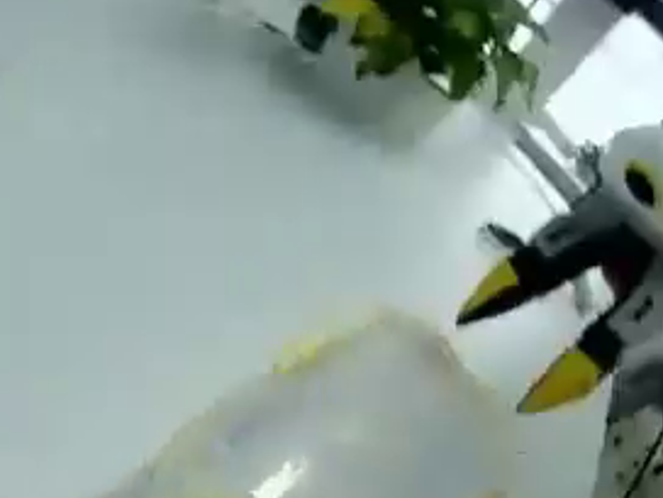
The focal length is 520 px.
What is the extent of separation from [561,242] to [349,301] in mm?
164

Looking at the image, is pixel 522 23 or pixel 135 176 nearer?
pixel 135 176

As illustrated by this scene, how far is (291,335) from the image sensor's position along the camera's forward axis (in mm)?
321

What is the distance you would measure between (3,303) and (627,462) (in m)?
3.686

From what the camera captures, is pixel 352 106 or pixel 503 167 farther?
pixel 503 167

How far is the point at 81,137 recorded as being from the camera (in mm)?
344

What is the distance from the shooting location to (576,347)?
0.259m

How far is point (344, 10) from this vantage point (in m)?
0.575

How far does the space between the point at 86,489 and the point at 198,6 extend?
0.802m

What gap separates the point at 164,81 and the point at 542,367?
51.1cm

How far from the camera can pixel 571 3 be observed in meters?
5.000

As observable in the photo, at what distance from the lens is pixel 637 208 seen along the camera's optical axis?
10.44 inches

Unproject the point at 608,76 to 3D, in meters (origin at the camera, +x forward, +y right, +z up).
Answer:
(4.958, 3.058, 2.097)

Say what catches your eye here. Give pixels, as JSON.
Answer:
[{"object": "black cable", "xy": [632, 487]}]

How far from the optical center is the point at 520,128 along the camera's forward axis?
332.7cm

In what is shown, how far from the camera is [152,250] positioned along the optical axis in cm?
30.2

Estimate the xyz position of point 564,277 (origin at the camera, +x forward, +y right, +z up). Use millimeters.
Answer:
(308, 148, -10)

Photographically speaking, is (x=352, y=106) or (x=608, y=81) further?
(x=608, y=81)
